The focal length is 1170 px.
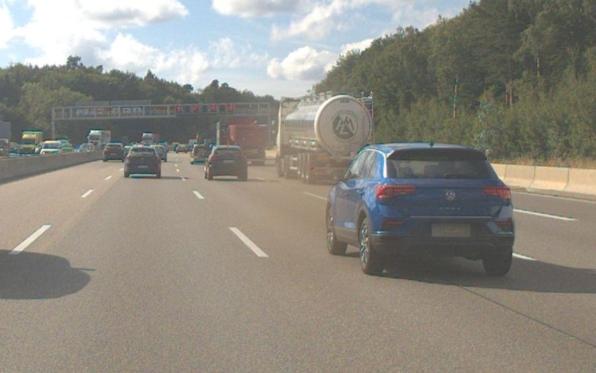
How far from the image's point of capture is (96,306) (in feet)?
36.3

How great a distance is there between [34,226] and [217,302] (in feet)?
35.4

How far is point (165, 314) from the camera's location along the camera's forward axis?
420 inches

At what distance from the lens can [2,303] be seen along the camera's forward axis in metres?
11.1

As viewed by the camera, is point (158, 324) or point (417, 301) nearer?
point (158, 324)

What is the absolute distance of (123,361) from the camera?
837cm

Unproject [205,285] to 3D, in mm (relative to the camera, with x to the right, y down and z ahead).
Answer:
(-1020, 1039, 12903)

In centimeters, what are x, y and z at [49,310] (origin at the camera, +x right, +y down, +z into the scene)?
(-229, 110, 1069)

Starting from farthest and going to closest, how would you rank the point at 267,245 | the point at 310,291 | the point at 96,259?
the point at 267,245 > the point at 96,259 > the point at 310,291

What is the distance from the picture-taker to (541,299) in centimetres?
1226

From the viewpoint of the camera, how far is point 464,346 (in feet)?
30.6

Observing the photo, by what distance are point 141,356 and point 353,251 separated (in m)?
7.48

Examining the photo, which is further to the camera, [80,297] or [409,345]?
[80,297]

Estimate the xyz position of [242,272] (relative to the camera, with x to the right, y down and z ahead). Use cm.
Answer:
(-69, 100, 1438)

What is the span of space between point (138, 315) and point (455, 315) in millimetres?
2890

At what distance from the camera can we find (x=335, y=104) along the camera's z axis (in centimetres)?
4612

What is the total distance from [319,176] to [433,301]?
35.0m

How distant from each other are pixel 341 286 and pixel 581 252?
601 cm

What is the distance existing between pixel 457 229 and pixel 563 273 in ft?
9.44

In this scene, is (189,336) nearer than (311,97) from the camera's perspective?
Yes

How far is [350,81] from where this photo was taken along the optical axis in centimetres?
4609

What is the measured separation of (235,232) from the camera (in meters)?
20.7

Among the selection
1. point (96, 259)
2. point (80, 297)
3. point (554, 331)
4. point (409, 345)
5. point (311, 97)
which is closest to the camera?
point (409, 345)
